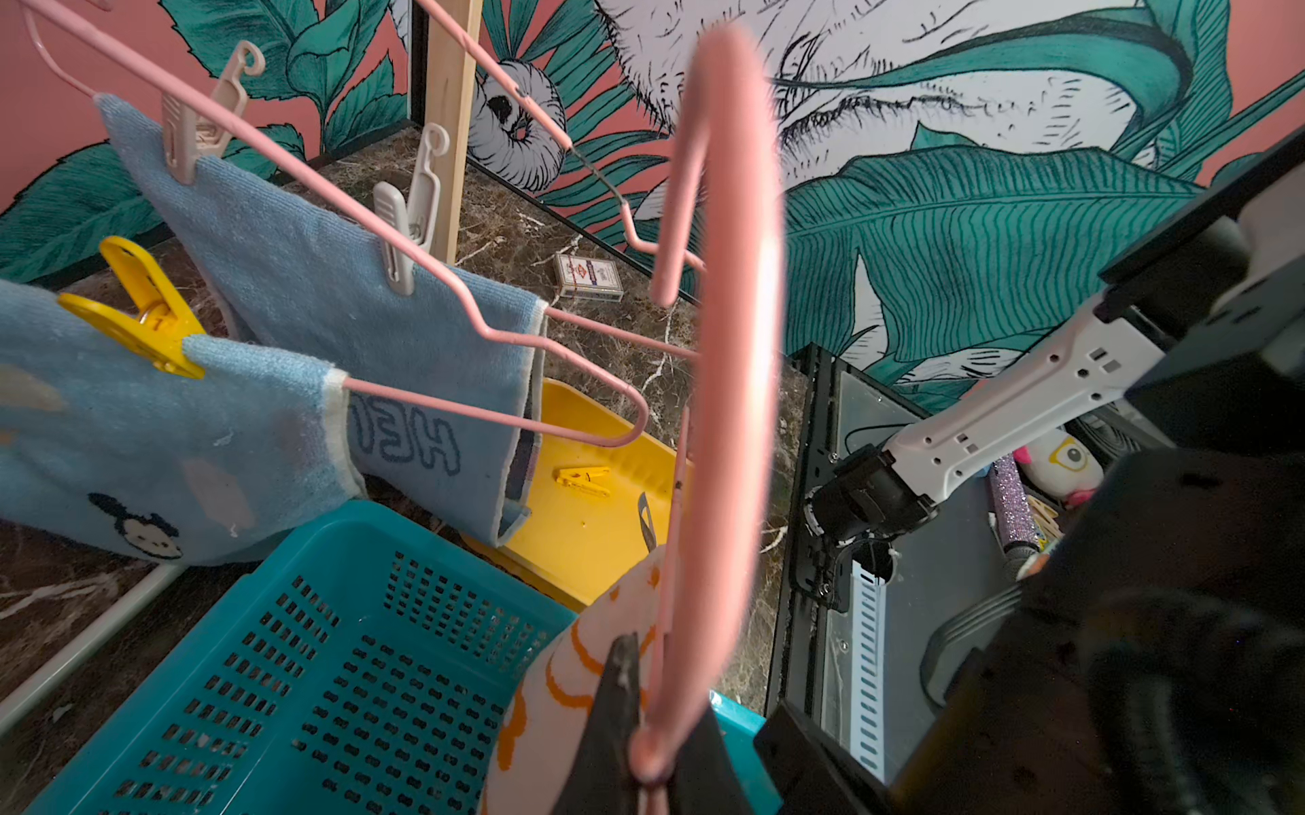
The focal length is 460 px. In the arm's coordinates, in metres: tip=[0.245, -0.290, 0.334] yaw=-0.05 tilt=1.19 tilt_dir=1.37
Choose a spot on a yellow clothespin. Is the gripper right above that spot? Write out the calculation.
Yellow clothespin: at (151, 335)
Going straight down, the gripper lands at: (485, 754)
Offset right in the image ≈ -0.155 m
Offset up in the image ≈ 0.090 m
Image right, in the arm's axes = (cos(yaw), sin(yaw)) = (cos(-0.05), sin(-0.05)) = (0.999, -0.050)
Image up, in the arm's axes = (-sin(yaw), cos(yaw)) = (0.050, 0.999)
Move = offset right × image right + offset up × image up = -0.155 × (0.999, -0.050) + 0.090 × (0.050, 0.999) = (-0.150, 0.098) m
New position = tip + move = (0.245, -0.290) + (-0.150, 0.098) = (0.095, -0.192) m
Length of the move = √((-0.150)² + 0.098²) = 0.179 m
Lined up (within 0.02 m)? 0.179 ≥ 0.02, so no
